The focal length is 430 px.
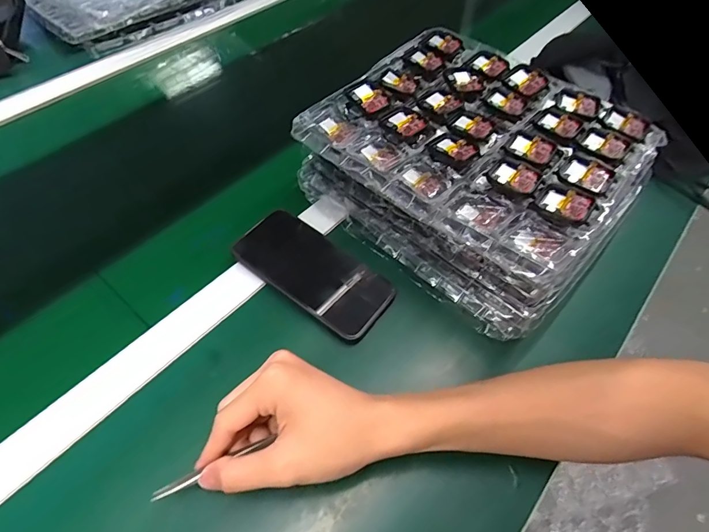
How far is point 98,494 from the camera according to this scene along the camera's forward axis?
31.8cm

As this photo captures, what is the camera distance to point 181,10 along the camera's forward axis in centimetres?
72.3

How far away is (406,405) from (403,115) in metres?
0.281

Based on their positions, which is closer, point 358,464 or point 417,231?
point 358,464

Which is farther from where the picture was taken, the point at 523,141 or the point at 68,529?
the point at 523,141

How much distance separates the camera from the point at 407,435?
0.987 ft

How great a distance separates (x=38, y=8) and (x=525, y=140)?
767mm

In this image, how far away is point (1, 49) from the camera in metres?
0.626

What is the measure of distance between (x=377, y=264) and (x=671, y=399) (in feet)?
0.874

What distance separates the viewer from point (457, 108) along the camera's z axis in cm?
44.2

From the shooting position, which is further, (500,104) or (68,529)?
(500,104)

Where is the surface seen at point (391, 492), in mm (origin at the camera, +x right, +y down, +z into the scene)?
(28, 171, 326)

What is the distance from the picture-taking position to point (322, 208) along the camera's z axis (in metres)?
0.475

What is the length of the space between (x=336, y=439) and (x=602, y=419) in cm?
19.0

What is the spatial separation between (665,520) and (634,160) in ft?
3.036

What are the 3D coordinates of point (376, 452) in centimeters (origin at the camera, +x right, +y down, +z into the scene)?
(1.5, 12.8, 29.6)

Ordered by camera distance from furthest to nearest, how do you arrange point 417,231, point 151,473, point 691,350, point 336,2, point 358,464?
point 691,350
point 336,2
point 417,231
point 151,473
point 358,464

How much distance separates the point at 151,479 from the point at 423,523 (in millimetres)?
208

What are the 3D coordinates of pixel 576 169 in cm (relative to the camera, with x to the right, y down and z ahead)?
(19.6, -8.4, 37.9)

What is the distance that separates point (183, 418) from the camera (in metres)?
0.358

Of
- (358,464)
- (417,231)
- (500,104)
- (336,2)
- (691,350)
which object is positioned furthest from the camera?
(691,350)

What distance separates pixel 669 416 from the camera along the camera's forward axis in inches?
12.05

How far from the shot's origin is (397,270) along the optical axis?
0.444m
